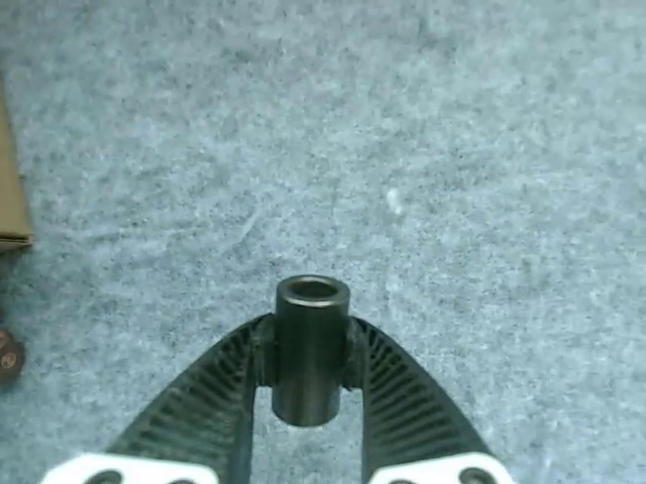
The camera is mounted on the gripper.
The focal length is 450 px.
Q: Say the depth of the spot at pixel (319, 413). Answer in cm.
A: 11.2 centimeters
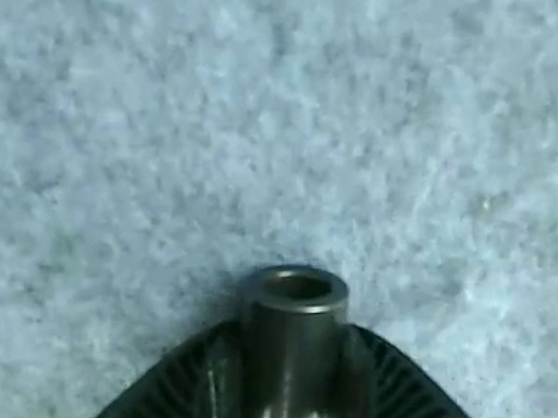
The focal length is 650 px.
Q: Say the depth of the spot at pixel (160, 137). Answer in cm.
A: 10.8 centimeters
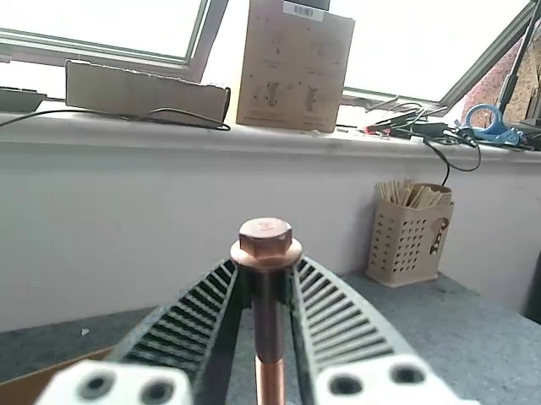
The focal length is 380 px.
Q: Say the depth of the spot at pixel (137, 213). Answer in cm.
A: 49.4 centimeters
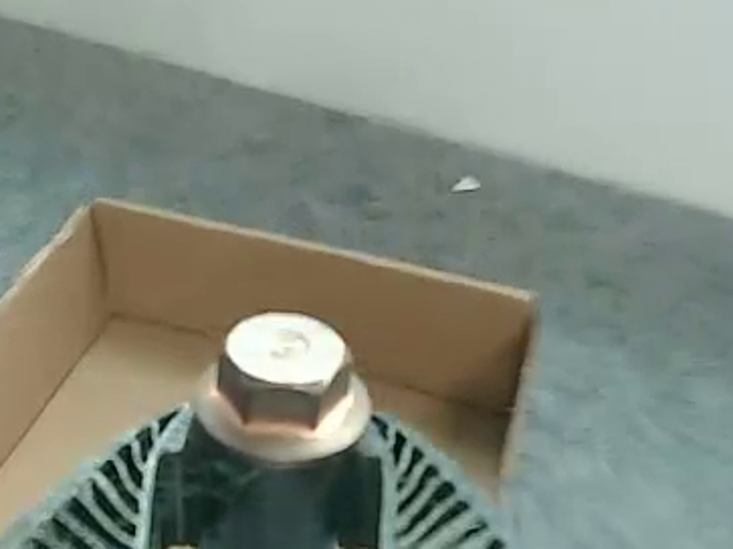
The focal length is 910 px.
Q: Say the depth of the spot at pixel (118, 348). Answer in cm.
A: 32.0 centimeters
